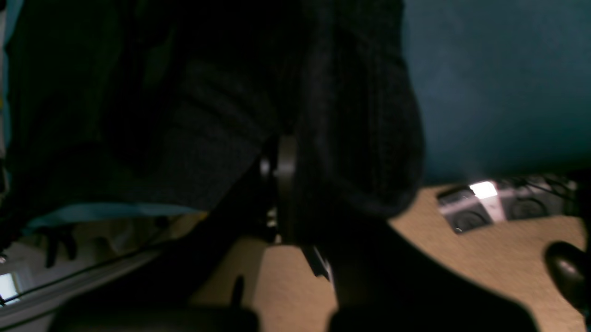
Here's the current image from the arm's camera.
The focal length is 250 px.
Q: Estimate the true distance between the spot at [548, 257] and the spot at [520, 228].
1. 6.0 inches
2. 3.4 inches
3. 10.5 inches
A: 2. 3.4 inches
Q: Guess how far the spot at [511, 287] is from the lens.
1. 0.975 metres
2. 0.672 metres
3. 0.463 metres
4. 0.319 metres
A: 2. 0.672 metres
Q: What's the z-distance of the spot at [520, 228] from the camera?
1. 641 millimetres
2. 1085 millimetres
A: 1. 641 millimetres
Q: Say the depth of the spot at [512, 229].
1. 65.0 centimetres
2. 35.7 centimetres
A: 1. 65.0 centimetres
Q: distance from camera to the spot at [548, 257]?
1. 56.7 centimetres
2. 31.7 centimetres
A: 1. 56.7 centimetres
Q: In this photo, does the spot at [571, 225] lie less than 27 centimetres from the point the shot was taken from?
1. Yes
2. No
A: 2. No
